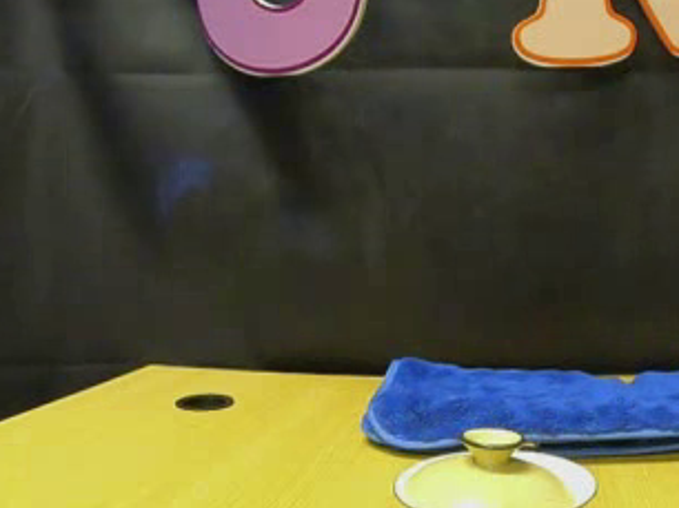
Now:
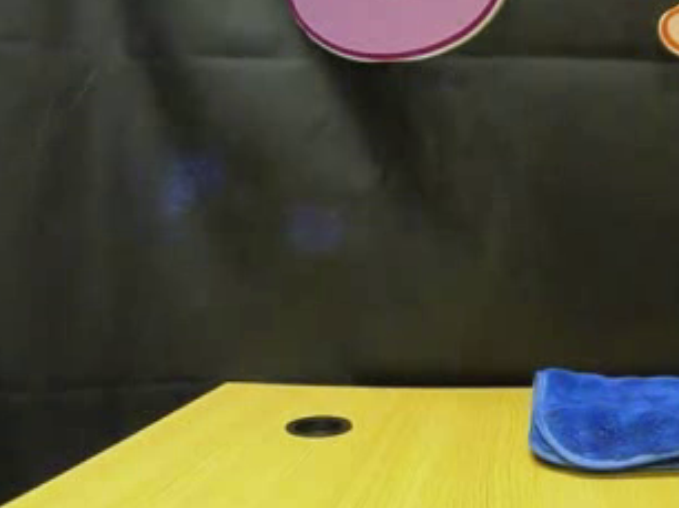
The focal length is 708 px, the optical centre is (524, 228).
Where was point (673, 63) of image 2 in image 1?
[531, 70]
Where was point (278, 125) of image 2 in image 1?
[189, 134]
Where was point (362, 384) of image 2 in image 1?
[262, 368]
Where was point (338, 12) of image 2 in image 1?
[234, 30]
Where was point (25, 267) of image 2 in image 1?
out of view
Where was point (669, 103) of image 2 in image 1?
[530, 108]
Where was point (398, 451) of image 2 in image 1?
[259, 426]
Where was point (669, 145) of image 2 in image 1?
[531, 149]
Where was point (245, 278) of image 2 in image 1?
[160, 271]
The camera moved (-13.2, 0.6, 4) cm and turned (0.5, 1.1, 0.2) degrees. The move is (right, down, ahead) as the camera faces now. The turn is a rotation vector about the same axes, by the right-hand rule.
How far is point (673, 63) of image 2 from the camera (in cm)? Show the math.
Same point in image 1: (531, 70)
Lens distortion: too large to triangulate
Estimated depth ~ 59.1 cm
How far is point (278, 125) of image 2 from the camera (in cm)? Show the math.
Same point in image 1: (189, 134)
Lens distortion: too large to triangulate
Estimated depth ~ 62.3 cm
